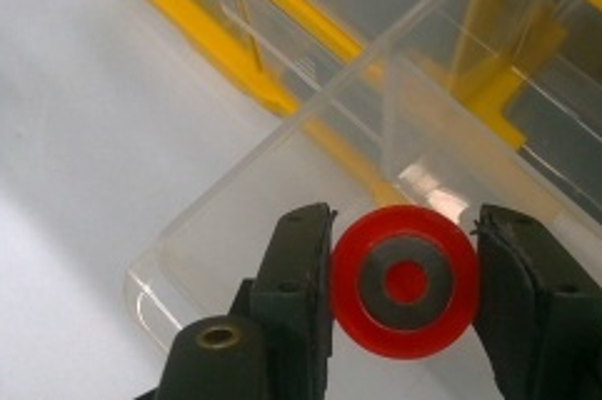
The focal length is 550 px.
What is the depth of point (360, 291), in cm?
10.5
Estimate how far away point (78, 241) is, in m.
0.309
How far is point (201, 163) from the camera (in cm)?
32.5
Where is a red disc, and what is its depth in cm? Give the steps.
Pixel: (395, 221)
Opposite edges: (404, 206), (404, 358)
Size in the image = 358 - 206 = 152 px
Physical size ≈ 2.9 cm
Depth = focal length · physical size / size in the image = 550 · 2.9 / 152 = 10.5 cm
